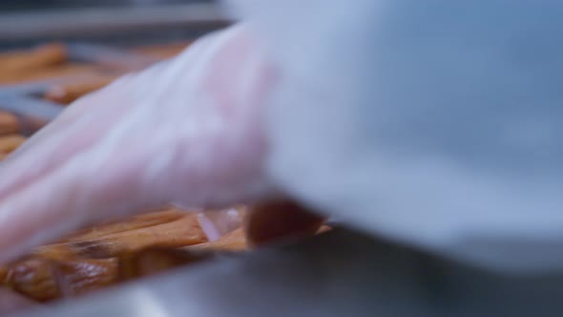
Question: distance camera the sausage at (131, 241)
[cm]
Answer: 63.5

